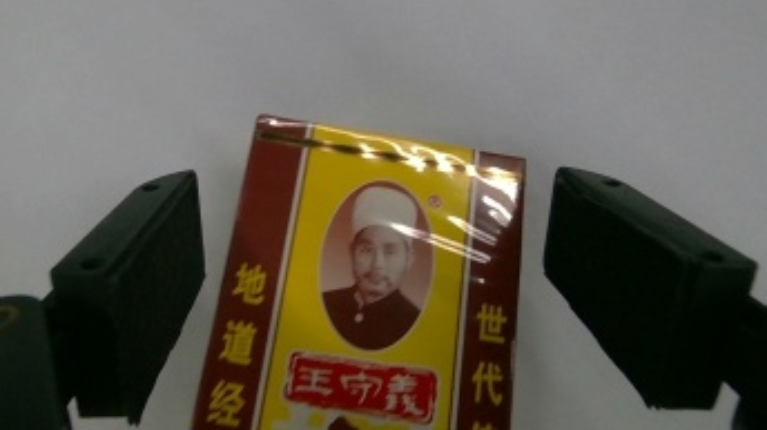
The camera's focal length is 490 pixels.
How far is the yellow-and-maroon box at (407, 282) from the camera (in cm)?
9.8
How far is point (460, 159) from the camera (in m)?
0.104
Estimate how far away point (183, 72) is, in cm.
13.4
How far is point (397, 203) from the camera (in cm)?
10.1
